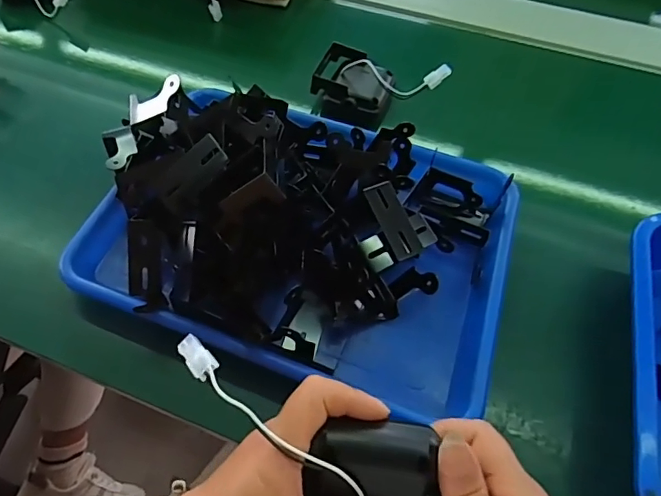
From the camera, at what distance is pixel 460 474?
0.25m

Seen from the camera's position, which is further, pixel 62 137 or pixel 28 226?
pixel 62 137

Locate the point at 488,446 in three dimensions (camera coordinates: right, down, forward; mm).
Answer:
(79, 101, 266)

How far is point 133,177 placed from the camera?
1.197ft

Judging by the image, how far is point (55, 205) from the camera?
0.43 metres

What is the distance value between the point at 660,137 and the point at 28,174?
51.55 inches

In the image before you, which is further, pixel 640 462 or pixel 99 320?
pixel 99 320

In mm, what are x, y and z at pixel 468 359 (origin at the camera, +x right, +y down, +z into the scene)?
(99, 80, 376)

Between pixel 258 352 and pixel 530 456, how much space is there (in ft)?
0.66

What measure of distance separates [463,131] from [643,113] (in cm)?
56.1

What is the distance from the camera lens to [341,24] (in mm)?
1432

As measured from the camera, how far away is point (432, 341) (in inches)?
15.49

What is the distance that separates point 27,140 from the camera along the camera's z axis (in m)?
0.48

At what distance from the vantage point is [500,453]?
265 mm

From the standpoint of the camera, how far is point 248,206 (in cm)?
32.7

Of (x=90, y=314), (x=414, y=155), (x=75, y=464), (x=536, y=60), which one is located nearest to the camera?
(x=90, y=314)

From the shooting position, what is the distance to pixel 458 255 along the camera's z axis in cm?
43.1

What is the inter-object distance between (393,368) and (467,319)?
0.233 feet

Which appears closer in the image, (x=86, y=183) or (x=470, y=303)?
(x=470, y=303)

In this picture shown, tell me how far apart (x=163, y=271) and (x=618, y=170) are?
1.29 metres

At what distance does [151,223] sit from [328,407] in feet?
0.69

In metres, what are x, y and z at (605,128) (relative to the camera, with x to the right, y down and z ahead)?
(0.692, -0.307, 1.325)

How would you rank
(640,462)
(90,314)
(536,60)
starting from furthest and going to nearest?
(536,60)
(90,314)
(640,462)
